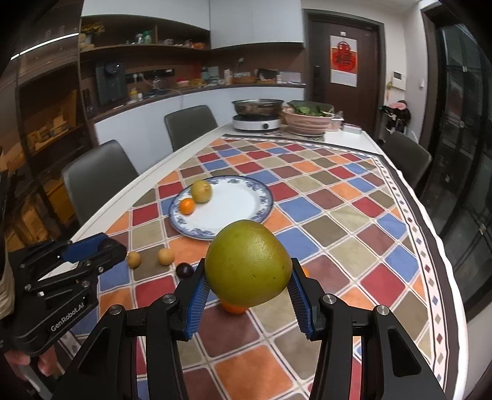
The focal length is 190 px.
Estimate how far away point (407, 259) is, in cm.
24.8
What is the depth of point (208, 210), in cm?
38.2
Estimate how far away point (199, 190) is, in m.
0.377
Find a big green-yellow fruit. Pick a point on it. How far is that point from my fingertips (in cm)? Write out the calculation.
Where the fingertips would meet: at (250, 264), depth ≈ 12.9 cm
Big green-yellow fruit: at (248, 263), depth ≈ 8.5 cm
Forward = object depth - fingertip depth = 8.5 - 12.9 = -4.4 cm
Right of the fingertips ≈ -0.1 cm
Down from the fingertips ≈ -1.3 cm
Total distance = √(forward² + right² + down²) = √((-4.4)² + (-0.1)² + (-1.3)²) = 4.6 cm
